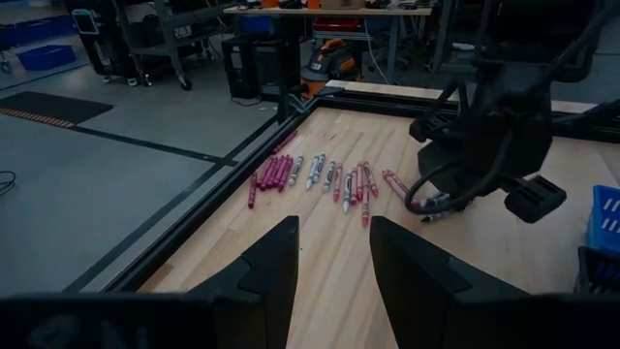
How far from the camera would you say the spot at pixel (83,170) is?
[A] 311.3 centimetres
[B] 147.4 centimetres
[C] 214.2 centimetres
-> [C] 214.2 centimetres
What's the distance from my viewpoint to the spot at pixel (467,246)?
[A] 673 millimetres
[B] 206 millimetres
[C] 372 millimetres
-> [C] 372 millimetres
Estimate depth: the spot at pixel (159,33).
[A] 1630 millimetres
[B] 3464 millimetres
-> [B] 3464 millimetres
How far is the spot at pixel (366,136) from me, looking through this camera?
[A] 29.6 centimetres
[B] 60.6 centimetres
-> [B] 60.6 centimetres
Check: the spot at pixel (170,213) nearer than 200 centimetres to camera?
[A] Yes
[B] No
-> [A] Yes
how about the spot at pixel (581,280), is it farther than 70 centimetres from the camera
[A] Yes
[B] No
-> [B] No
